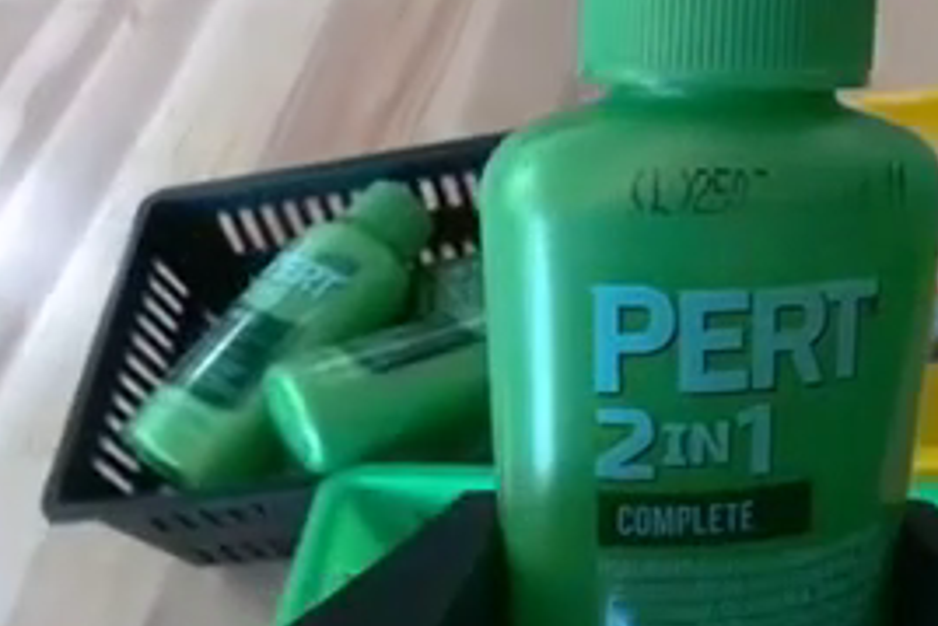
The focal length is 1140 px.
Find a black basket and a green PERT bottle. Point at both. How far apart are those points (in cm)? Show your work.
Black basket: at (215, 229), depth ~ 33.5 cm
Green PERT bottle: at (712, 208), depth ~ 7.9 cm
Difference across the image ~ 12.4 cm
Depth difference = 33.5 - 7.9 = 25.6 cm
Distance = sqrt(difference across the image**2 + depth difference**2) = sqrt(12.4**2 + 25.6**2) = 28.4 cm
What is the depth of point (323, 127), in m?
0.429
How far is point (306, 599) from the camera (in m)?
0.233
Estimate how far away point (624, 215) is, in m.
0.079
